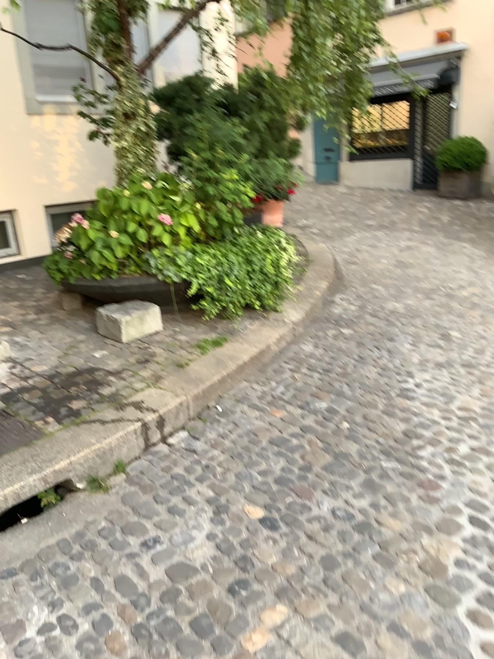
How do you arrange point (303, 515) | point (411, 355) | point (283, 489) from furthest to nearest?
1. point (411, 355)
2. point (283, 489)
3. point (303, 515)

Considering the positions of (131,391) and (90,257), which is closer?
(131,391)

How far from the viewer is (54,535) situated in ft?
7.75

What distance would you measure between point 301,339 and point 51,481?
2.30 meters

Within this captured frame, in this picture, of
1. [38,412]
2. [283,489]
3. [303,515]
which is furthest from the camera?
[38,412]

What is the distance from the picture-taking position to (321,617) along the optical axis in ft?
5.94

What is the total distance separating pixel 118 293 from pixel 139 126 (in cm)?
150

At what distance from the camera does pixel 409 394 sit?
3375 mm

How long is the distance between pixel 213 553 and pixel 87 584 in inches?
18.9

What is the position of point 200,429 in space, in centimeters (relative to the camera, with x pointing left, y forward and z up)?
(27, 317, -59)

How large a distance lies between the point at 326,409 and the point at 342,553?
1.22 metres

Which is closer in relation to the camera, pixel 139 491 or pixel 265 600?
pixel 265 600

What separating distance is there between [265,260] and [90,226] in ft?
4.66

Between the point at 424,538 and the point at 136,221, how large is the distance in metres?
3.06

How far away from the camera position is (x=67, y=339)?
4.21 m

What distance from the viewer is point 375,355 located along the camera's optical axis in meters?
3.98

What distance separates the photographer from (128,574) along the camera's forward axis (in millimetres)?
2084

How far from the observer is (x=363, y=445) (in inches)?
112

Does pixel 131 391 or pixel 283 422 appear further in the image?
pixel 131 391

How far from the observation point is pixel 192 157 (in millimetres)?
4312

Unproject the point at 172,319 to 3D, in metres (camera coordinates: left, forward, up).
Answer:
(0.62, 4.50, 0.07)

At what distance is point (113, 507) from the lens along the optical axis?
2516mm

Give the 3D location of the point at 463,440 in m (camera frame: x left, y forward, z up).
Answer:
(-1.11, 2.83, -0.58)
